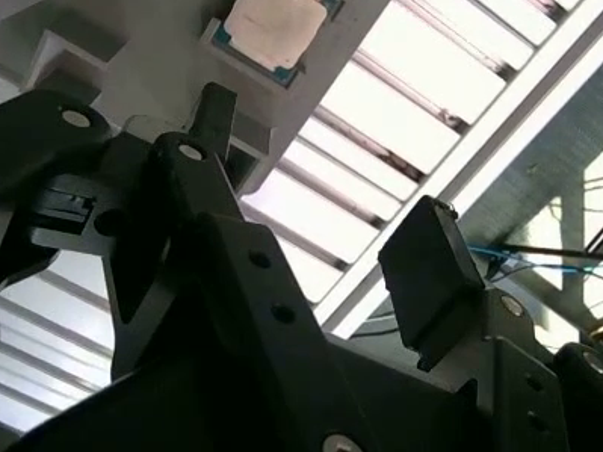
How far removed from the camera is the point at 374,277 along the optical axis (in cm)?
41.2

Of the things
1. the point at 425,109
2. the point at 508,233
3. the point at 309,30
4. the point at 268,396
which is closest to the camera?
the point at 268,396

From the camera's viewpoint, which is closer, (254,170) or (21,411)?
(254,170)

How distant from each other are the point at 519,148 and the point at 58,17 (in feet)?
0.900

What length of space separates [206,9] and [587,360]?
263 mm

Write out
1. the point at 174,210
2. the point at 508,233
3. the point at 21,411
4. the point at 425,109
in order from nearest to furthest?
the point at 174,210, the point at 425,109, the point at 21,411, the point at 508,233

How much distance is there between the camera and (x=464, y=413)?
0.303ft

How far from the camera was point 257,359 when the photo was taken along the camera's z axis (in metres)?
0.072

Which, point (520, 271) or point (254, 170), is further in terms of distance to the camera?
point (520, 271)

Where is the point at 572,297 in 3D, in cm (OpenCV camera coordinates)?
(64.1, 16.7, 144.1)

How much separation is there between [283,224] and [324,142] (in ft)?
0.201

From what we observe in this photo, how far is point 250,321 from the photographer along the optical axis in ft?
0.251

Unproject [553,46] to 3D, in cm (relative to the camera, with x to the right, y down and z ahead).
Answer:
(14.1, -10.0, 33.2)

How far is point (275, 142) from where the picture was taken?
1.152 feet

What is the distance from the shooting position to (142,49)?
32.1cm

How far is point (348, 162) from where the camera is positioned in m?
0.368

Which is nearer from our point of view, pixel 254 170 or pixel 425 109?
pixel 254 170

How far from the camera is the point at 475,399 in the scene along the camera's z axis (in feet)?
0.316

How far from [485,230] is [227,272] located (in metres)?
1.353

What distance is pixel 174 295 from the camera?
0.098 metres

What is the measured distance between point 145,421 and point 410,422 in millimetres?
37

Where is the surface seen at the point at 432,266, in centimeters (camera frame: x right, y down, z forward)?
(3.0, 0.9, 13.9)

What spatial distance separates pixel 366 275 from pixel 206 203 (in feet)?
1.036
